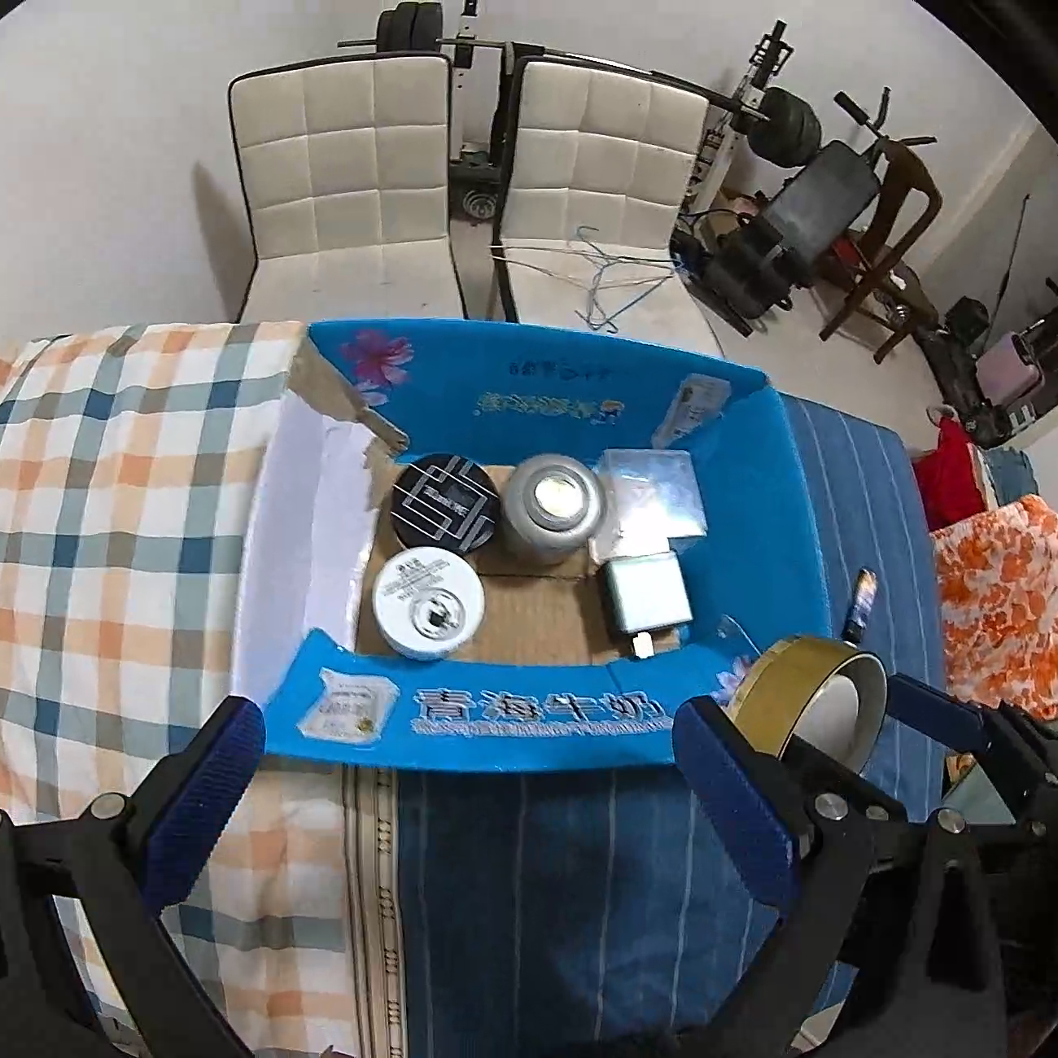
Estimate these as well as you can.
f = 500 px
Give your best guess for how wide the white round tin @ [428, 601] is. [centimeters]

Best guess: 7.2 centimeters.

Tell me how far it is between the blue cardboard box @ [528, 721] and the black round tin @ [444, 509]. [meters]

My estimate is 0.153 meters.

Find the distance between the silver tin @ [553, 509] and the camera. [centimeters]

Around 32.6 centimeters.

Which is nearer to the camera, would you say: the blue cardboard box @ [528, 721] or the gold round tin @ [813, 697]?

It looks like the gold round tin is nearer.

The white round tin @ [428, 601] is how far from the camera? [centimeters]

Approximately 31.2 centimeters.

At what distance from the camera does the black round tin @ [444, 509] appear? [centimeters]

Approximately 34.3 centimeters.

